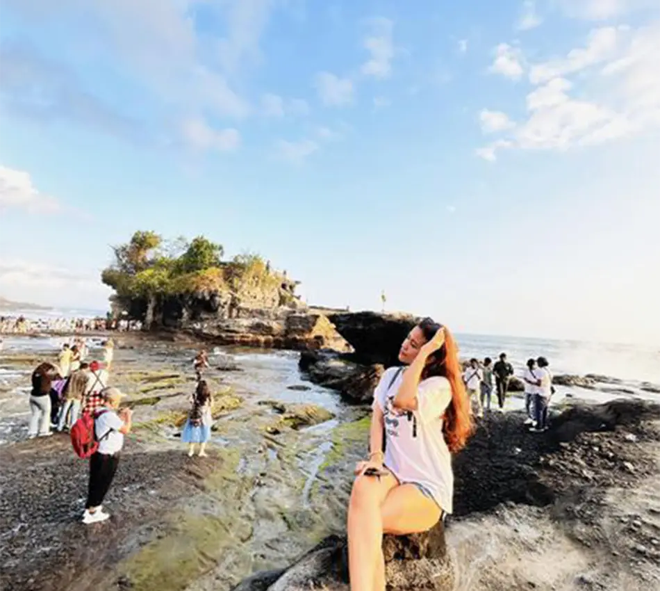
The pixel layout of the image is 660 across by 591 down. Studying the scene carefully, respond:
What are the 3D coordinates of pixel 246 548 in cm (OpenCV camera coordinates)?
(-119, 361, 539)

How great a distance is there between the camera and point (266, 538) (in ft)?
18.8

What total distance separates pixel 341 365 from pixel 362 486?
2422 cm

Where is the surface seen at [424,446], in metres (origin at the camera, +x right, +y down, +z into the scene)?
(0.71, 1.13, 2.82)

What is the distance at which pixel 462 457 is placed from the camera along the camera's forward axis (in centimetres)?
971

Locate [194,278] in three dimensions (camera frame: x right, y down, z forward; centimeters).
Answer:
(-1880, -236, 5244)

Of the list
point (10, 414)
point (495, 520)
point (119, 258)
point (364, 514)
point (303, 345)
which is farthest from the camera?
point (119, 258)

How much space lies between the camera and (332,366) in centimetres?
2578

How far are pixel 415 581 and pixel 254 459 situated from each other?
6.68 meters

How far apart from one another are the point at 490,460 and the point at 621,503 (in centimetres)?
343

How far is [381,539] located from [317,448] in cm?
883

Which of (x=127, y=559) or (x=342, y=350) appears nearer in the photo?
(x=127, y=559)

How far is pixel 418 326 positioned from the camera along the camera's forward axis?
3.12m

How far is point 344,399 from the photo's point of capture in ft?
62.1

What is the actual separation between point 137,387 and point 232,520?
38.9 ft

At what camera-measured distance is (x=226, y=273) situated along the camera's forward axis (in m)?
56.9

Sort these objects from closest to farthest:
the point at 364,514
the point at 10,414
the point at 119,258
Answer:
the point at 364,514 → the point at 10,414 → the point at 119,258

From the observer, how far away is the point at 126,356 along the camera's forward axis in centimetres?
2675

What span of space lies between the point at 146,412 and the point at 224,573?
8.88 m

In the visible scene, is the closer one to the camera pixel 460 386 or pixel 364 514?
pixel 364 514

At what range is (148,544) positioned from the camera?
5.10 m

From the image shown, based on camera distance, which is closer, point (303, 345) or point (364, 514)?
point (364, 514)

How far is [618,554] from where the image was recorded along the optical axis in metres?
4.66
